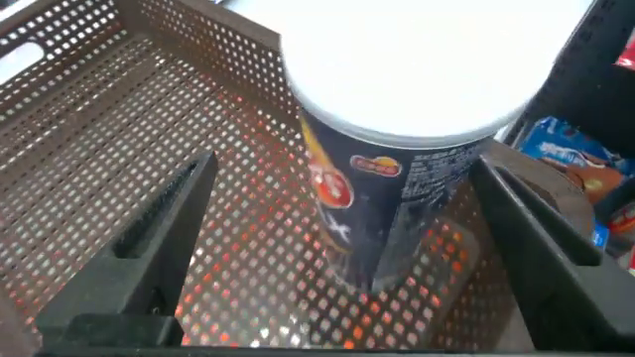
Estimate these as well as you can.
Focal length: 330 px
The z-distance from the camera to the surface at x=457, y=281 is 0.237 m.
